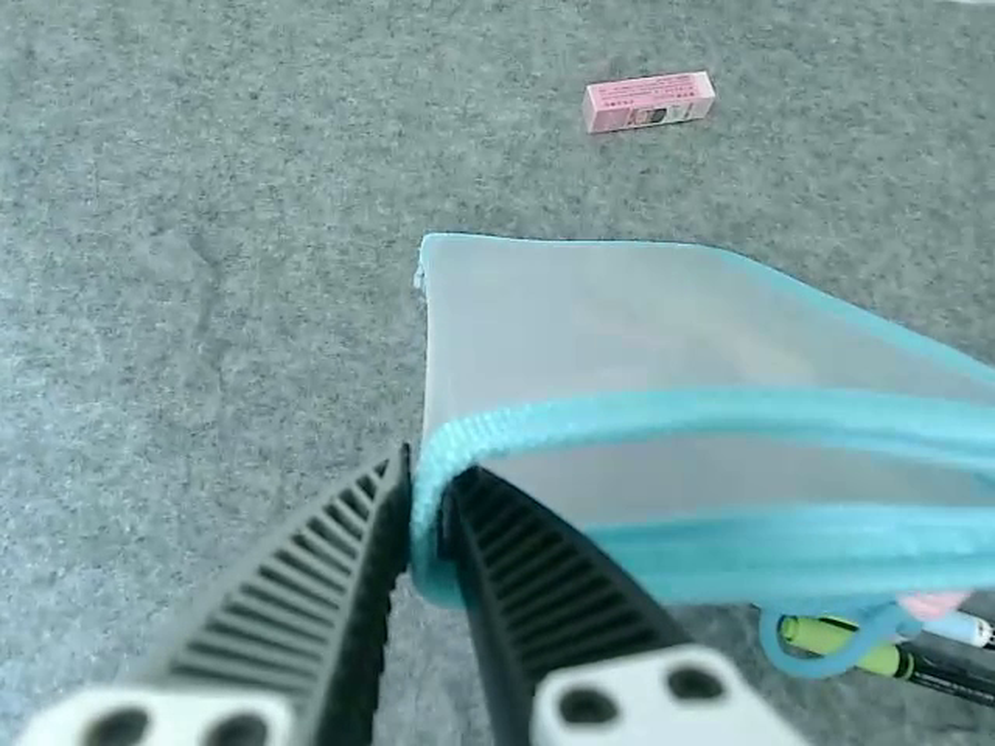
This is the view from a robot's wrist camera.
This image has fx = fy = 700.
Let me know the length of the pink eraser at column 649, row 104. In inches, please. around 2.2 inches
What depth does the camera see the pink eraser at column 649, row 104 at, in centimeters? around 30.6 centimeters
